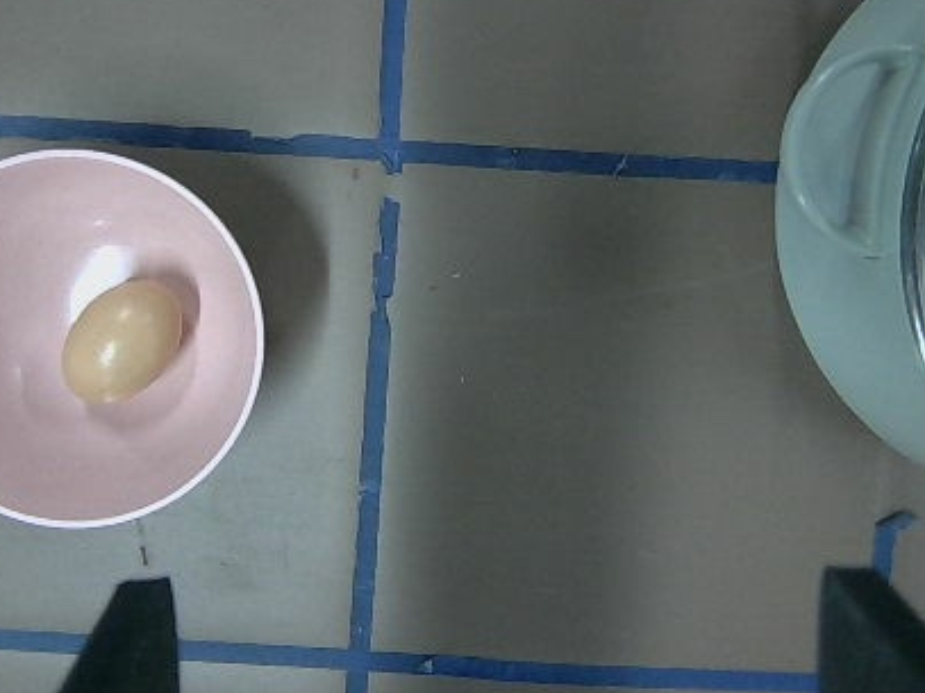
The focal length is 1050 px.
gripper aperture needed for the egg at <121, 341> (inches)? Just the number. 1.6
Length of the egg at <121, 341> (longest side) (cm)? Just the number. 5.8
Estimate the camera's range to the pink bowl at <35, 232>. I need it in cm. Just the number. 46.0
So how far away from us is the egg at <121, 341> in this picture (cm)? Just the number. 44.0
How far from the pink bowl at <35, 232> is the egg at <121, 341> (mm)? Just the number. 66
